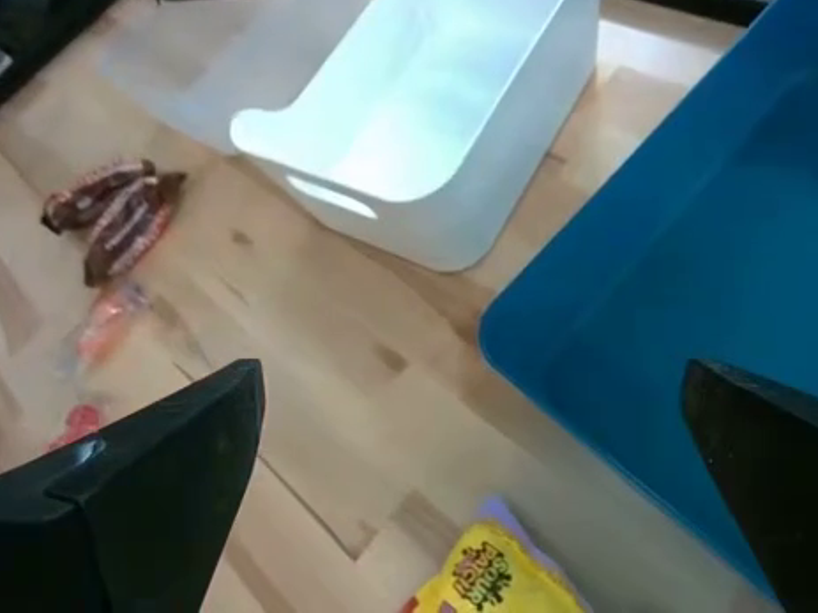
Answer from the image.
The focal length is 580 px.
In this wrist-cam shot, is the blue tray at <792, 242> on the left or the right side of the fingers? right
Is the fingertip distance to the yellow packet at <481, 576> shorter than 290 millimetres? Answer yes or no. yes
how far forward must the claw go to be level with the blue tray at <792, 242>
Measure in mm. 159 millimetres
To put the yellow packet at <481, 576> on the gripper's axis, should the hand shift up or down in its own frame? down
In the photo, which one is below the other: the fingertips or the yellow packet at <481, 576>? the yellow packet at <481, 576>
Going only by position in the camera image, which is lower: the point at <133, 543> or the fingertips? the point at <133, 543>
